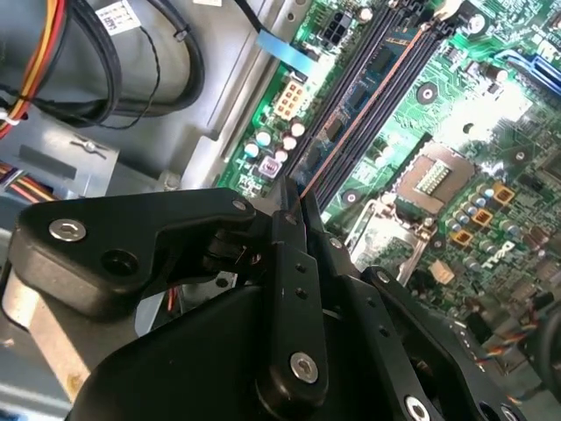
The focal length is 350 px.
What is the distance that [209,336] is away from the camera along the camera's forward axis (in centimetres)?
6.9

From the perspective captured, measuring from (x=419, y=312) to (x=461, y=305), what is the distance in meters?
0.201

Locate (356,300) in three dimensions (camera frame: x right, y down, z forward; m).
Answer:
(0.020, 0.023, 0.089)

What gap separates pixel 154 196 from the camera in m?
0.091

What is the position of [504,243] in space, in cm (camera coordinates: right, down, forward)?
(15.9, 2.4, 24.3)

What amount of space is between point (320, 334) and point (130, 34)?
0.191 m

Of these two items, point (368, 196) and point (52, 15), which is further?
point (368, 196)

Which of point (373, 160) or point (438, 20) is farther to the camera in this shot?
point (373, 160)

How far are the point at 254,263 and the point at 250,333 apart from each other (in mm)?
35

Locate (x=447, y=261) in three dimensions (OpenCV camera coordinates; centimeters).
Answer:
(12.2, 3.8, 25.0)

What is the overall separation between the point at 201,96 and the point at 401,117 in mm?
118

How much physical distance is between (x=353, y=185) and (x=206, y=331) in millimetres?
167

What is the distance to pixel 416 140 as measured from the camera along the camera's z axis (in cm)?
20.7

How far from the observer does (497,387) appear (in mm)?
85

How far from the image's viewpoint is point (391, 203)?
225 mm

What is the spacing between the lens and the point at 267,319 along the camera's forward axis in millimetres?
73

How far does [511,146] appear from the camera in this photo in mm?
209

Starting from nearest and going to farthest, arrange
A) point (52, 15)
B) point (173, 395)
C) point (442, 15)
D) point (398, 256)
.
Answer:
point (173, 395) → point (52, 15) → point (442, 15) → point (398, 256)

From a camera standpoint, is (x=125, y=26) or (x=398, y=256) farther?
(x=398, y=256)

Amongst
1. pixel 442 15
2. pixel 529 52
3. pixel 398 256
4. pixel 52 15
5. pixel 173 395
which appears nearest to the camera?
pixel 173 395

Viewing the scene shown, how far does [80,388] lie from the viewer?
0.058 metres

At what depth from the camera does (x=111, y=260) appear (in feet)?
0.229

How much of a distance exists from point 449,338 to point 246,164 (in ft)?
0.486
